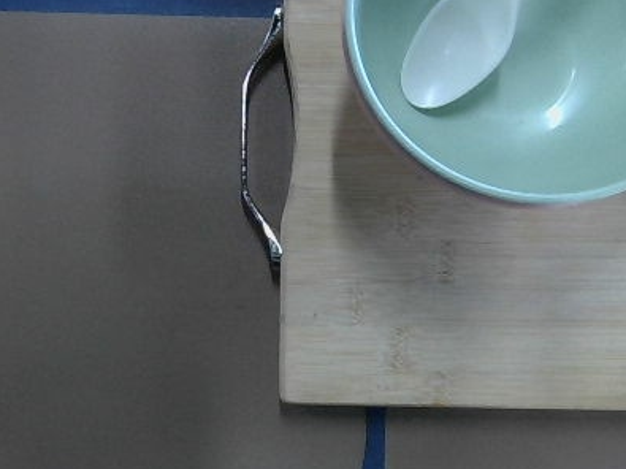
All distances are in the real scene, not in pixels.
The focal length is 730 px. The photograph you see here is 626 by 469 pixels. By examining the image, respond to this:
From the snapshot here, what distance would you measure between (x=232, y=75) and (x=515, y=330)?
6.66 inches

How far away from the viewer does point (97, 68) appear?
331mm

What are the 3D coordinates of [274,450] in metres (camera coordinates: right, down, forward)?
(-0.017, 0.096, 0.324)

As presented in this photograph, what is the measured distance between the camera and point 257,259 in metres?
0.329

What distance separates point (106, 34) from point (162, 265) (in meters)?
0.109

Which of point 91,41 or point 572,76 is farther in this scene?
point 91,41

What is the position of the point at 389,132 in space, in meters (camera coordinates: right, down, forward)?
(0.026, -0.035, 0.251)

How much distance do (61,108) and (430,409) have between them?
8.45 inches

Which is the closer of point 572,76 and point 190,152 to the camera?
point 572,76

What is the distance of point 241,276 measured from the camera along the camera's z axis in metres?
0.328

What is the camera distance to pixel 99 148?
32.9 cm

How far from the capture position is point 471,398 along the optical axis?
1.046 feet

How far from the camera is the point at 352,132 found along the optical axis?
322 millimetres

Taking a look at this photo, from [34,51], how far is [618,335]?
0.289 meters

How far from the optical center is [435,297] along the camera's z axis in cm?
32.0

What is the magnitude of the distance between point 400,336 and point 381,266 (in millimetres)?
31

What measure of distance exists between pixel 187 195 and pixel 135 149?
32 millimetres

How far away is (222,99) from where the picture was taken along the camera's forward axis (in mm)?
332

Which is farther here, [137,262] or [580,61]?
[137,262]

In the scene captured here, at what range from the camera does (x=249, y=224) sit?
0.330m

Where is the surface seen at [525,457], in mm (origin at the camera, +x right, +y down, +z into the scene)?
(94, 99, 328)
